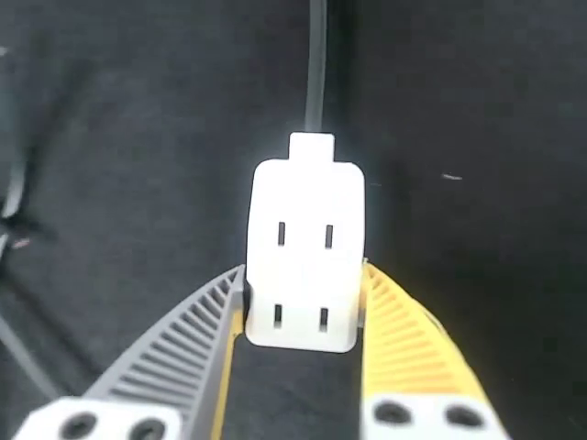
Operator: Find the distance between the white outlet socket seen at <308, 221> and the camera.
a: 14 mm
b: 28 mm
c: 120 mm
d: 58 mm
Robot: c
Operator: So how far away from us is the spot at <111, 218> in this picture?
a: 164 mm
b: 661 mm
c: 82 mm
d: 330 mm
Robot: a
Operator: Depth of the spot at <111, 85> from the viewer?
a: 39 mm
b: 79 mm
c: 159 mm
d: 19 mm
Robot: c
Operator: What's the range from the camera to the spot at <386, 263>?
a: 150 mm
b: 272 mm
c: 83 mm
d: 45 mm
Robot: a
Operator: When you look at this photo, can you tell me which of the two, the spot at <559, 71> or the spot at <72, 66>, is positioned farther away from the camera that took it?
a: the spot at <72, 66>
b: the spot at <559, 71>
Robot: a
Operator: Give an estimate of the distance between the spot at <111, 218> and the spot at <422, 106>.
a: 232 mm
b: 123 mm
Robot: b
